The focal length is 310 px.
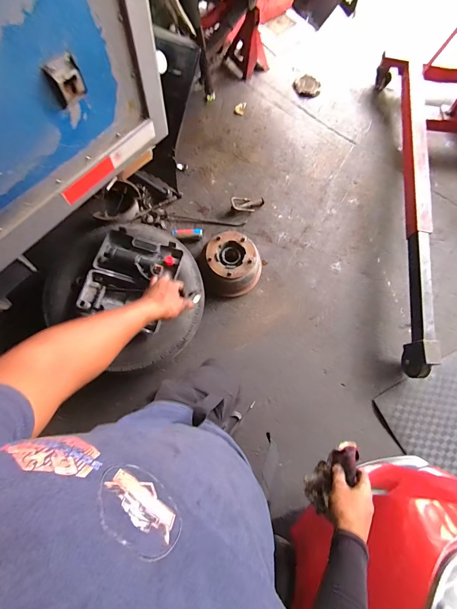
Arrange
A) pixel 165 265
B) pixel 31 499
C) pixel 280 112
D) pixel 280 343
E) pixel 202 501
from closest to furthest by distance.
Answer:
pixel 31 499 < pixel 202 501 < pixel 165 265 < pixel 280 343 < pixel 280 112

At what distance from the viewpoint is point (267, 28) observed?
85.80 inches

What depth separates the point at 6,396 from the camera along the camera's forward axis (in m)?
0.273

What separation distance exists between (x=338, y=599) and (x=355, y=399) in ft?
3.934

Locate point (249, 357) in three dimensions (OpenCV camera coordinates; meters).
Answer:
(0.109, 0.273, 1.587)

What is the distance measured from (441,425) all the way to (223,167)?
1852 millimetres

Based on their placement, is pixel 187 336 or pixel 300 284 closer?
pixel 187 336

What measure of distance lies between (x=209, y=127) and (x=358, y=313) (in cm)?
142.0

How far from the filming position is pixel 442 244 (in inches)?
68.84

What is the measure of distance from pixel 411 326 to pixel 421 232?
1.580ft

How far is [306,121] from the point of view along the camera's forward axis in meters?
2.004

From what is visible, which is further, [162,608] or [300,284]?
[300,284]

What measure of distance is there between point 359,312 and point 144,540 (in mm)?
1598

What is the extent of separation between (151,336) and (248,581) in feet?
3.970

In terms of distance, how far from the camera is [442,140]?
1987 mm

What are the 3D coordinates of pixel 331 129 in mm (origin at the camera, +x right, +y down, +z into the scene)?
(674, -1144, 1992)

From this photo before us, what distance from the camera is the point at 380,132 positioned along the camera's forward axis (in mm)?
2012

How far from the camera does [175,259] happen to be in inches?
55.09

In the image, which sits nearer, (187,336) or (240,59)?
(187,336)

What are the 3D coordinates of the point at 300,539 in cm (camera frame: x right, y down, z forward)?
(21.3, 69.0, 89.7)

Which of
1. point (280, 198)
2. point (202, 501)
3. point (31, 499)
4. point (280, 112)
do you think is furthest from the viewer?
point (280, 112)

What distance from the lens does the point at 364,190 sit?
185.7 centimetres

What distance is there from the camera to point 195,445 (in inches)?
15.84
